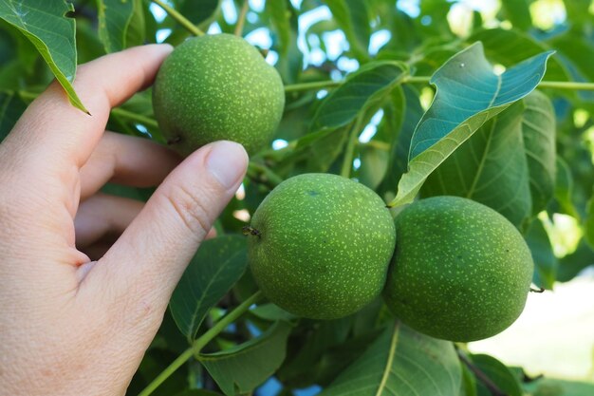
[request] how far away is the leaf at pixel x=463, y=109 from the camera in this shot
A: 266 mm
B: 522 mm
C: 1022 mm
D: 136 mm
[reply] A
[request] If I'm looking through this camera, how far away is the green walnut at pixel x=457, y=269?
A: 276 mm
B: 590 mm
C: 1259 mm
D: 129 mm
[reply] A
[request] Tell me the distance from the camera to the spot at pixel x=182, y=70.
A: 517 mm
B: 295 mm
C: 168 mm
[reply] B
[request] Please verify whether the lens is less than 200 mm from the spot at pixel x=460, y=163.
A: Yes
B: No
[reply] B
[request] How far off is the spot at pixel x=227, y=150 from whoever took this picture?
A: 466 mm
B: 282 mm
[reply] B
